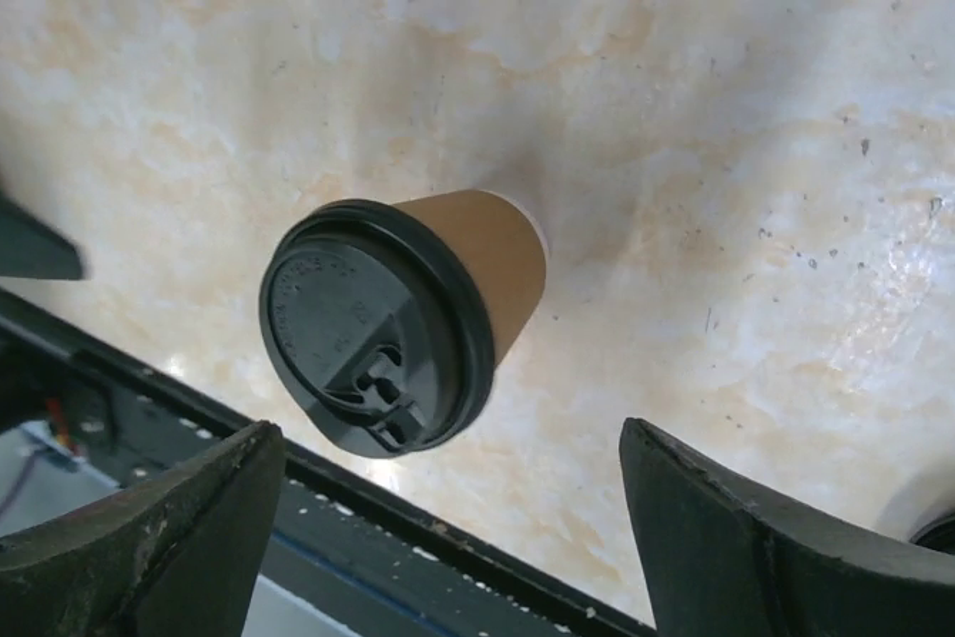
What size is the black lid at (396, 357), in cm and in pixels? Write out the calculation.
Real size ≈ 8.2 cm
Opposite edges: (298, 225), (453, 433)
Size in pixels = √((453 - 298)² + (433 - 225)²) = 259 px
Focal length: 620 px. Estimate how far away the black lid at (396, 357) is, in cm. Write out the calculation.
Distance from the camera = focal length · real size / size in pixels = 620 · 8.2 / 259 = 19.6 cm
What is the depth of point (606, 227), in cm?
25.4
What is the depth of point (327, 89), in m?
0.285
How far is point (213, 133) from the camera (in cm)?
32.8
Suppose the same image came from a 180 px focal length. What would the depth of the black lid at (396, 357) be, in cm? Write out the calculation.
Distance from the camera = focal length · real size / size in pixels = 180 · 8.2 / 259 = 5.7 cm
